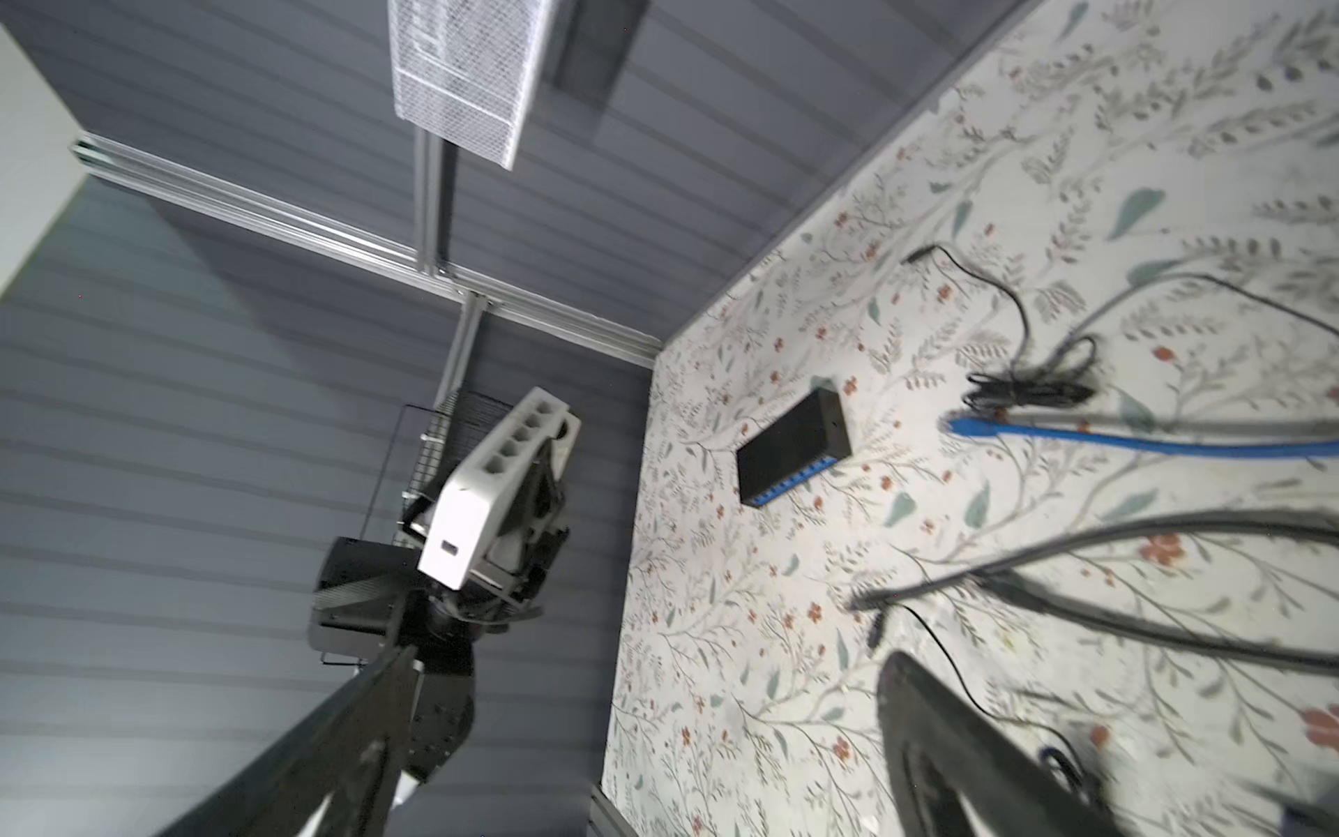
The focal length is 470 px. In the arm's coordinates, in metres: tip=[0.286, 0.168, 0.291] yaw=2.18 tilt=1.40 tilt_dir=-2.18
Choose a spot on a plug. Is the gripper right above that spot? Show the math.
Plug: at (957, 424)
Where the gripper would land: (1270, 755)
Offset right in the image: about -0.039 m
Offset up in the image: about 0.186 m
Image right, in the arm's axes = (cos(yaw), sin(yaw)) = (cos(2.18), sin(2.18)) = (-0.572, 0.820)
Image up, in the arm's axes = (-sin(yaw), cos(yaw)) = (-0.820, -0.572)
Move = offset right * image right + offset up * image up = -0.039 * (-0.572, 0.820) + 0.186 * (-0.820, -0.572) = (-0.130, -0.138) m
New position = tip + move = (0.286, 0.168) + (-0.130, -0.138) = (0.156, 0.030) m
Length of the move = sqrt((-0.130)^2 + (-0.138)^2) = 0.190 m
Lined up (within 0.02 m)? 0.190 >= 0.02, so no
